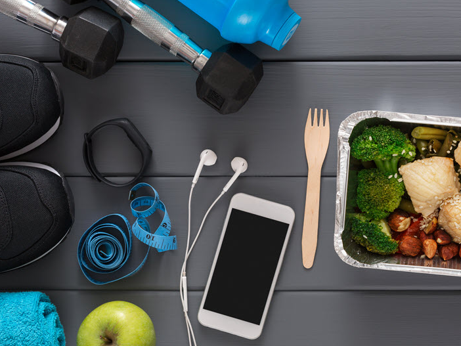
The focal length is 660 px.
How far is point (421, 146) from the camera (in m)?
0.633
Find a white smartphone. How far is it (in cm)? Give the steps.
Location: (246, 266)
Edges: (227, 332), (264, 200)
Span in the image = sqrt((264 - 227)^2 + (332 - 200)^2) = 137 px
Actual span ≈ 13.8 cm
Depth = focal length * actual span / span in the image = 660 * 13.8 / 137 = 66.5 cm
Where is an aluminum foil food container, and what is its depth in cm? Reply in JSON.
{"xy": [454, 265], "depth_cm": 63.3}
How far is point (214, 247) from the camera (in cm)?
67.7
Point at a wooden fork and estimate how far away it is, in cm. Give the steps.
Location: (314, 181)
Edges: (307, 267), (316, 109)
Span in the image = sqrt((316 - 307)^2 + (267 - 109)^2) = 158 px
Actual span ≈ 15.8 cm
Depth = focal length * actual span / span in the image = 660 * 15.8 / 158 = 66.0 cm
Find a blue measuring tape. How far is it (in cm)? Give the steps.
Location: (117, 239)
Edges: (83, 274), (164, 205)
Span in the image = sqrt((164 - 83)^2 + (274 - 205)^2) = 106 px
Actual span ≈ 10.6 cm
Depth = focal length * actual span / span in the image = 660 * 10.6 / 106 = 66.0 cm
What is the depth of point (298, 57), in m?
0.659
